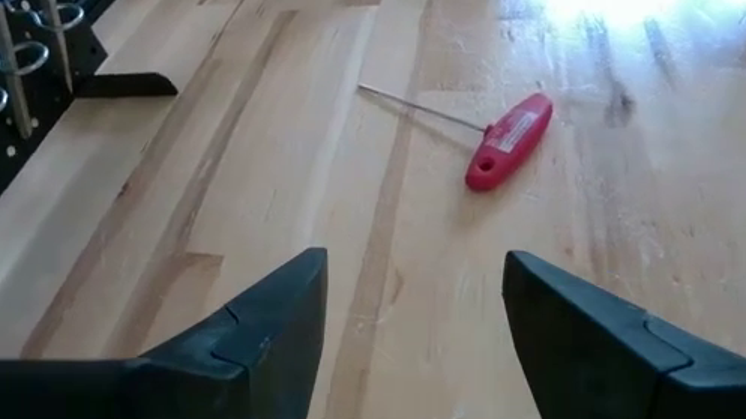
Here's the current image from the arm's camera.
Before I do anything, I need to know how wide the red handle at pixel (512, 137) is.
0.026 metres

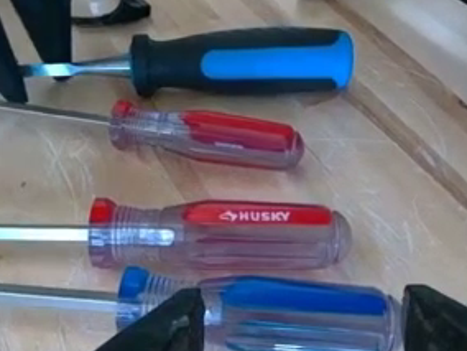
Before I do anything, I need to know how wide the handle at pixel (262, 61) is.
0.033 metres

